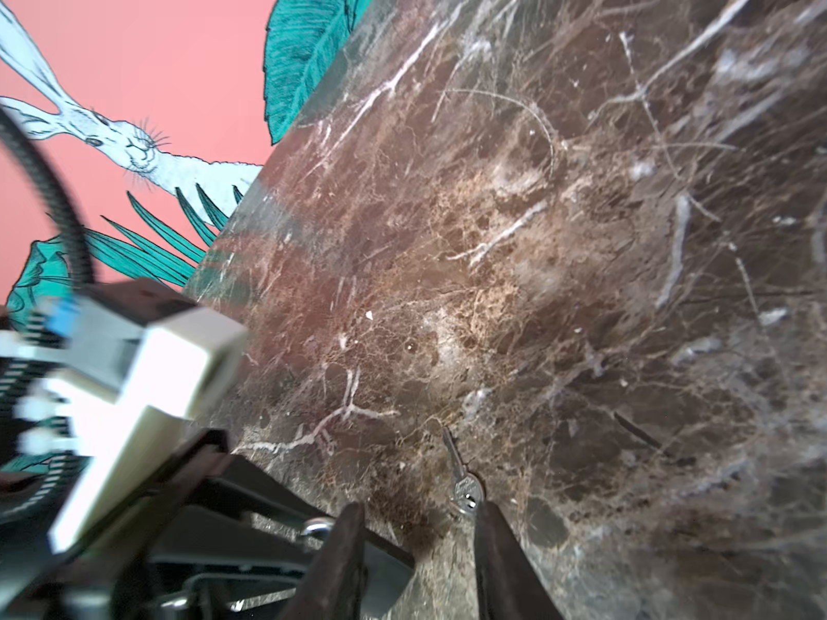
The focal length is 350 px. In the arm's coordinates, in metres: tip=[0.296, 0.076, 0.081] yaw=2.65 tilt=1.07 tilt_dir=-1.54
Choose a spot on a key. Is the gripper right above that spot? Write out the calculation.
Key: pixel (460, 478)
Going straight down, the gripper lands at: (527, 506)
Offset right in the picture ≈ -0.032 m
Offset up in the picture ≈ 0.010 m
Picture right, in the arm's axes = (cos(yaw), sin(yaw)) = (cos(2.65), sin(2.65)) = (-0.882, 0.472)
Picture up, in the arm's axes = (-sin(yaw), cos(yaw)) = (-0.472, -0.882)
Move = offset right × picture right + offset up × picture up = -0.032 × (-0.882, 0.472) + 0.010 × (-0.472, -0.882) = (0.024, -0.024) m
Target = tip + move = (0.296, 0.076) + (0.024, -0.024) = (0.320, 0.052) m
Length of the move = √(0.024² + (-0.024)²) = 0.034 m
Lined up (within 0.02 m)? 0.034 ≥ 0.02, so no
